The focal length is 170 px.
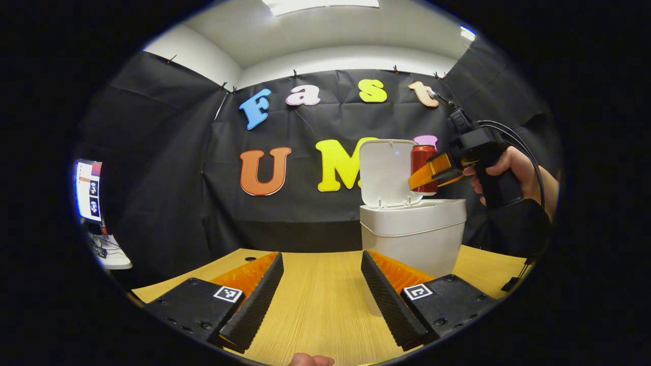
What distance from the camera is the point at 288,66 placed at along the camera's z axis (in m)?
0.977

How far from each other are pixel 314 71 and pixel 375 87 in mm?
469

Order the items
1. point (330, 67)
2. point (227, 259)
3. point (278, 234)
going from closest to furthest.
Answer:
point (227, 259)
point (278, 234)
point (330, 67)

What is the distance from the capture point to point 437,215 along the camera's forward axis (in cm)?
20.5

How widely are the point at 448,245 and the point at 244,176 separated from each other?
899mm

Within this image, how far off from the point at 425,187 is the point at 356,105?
773 mm

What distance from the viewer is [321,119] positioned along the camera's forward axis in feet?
2.720

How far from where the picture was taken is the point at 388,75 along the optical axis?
0.843 meters

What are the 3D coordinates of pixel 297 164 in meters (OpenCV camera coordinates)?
(-0.132, -0.121, 0.797)

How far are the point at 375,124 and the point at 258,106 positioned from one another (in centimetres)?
74.5

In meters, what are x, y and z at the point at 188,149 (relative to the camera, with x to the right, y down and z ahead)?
(-0.751, -0.235, 0.650)

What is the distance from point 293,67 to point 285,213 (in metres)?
1.266

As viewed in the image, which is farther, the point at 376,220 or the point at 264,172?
the point at 264,172

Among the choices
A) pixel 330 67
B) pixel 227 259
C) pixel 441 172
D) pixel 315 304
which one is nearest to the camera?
pixel 441 172

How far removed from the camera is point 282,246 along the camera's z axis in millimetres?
738

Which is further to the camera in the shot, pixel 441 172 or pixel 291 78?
pixel 291 78

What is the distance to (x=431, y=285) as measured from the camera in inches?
2.38

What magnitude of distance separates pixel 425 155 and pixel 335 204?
0.529 m

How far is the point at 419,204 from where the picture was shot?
375mm

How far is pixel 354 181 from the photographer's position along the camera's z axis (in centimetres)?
77.0

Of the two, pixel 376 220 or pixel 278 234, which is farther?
pixel 278 234

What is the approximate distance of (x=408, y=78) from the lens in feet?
2.710

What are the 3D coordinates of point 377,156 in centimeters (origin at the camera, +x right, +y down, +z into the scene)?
(13.7, -8.6, 39.0)
